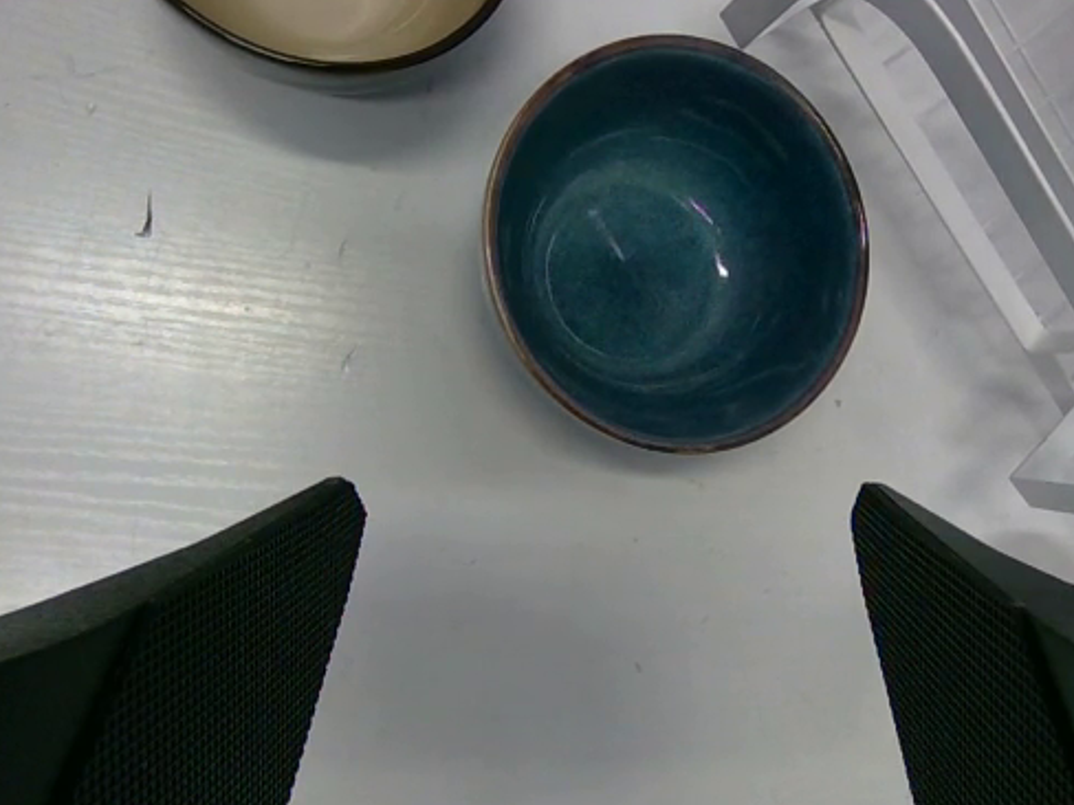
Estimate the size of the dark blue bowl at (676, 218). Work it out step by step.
Physical size ≈ 13.8 cm
Opposite edges: (675, 38), (675, 451)
Size in pixels = 451 − 38 = 413 px
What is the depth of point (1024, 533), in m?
0.416
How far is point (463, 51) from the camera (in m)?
0.328
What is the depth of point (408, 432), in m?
0.315
